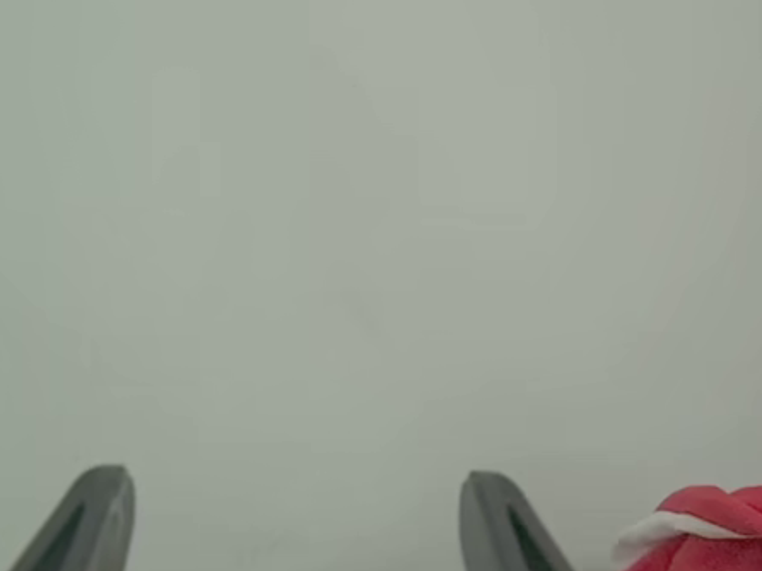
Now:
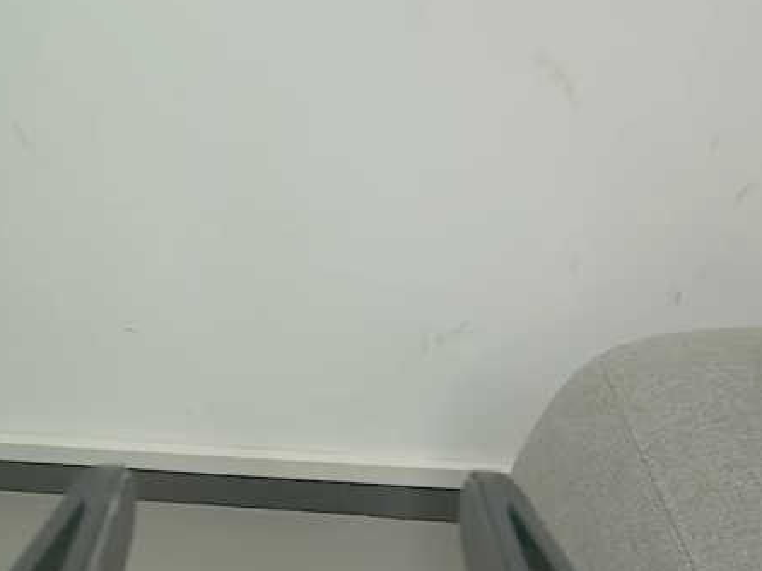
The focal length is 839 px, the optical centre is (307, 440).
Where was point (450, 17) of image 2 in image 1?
[259, 252]
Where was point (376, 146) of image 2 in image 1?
[190, 365]
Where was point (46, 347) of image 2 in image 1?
out of view
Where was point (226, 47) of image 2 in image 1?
[38, 267]
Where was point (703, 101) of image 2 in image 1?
[496, 336]
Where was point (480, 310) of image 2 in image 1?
[298, 522]
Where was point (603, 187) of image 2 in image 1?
[410, 409]
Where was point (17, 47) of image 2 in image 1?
out of view
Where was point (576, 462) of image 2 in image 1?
out of view
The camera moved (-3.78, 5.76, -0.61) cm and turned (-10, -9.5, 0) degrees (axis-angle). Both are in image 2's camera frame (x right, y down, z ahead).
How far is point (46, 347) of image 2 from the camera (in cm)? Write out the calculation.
Match in image 1: out of view, so can't triangulate
Depth ~ 79.3 cm
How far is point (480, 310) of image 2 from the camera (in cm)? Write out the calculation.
Match in image 1: (298, 522)
Lens distortion: small
With the camera's turn undone = (298, 522) rotated by (10, 9.5, 0) degrees = (438, 375)
Parallax in y = 375 - 310 = 65 px
Pixels from centre = 375 - 440 = -65 px
Depth = (focal length * move down - pixels from centre * move ahead) / parallax = (839 * 5.76 - (-65) * (-0.61)) / 65 = (4832.64 - 39.65) / 65 = 4792.99 / 65 = 73.7 cm
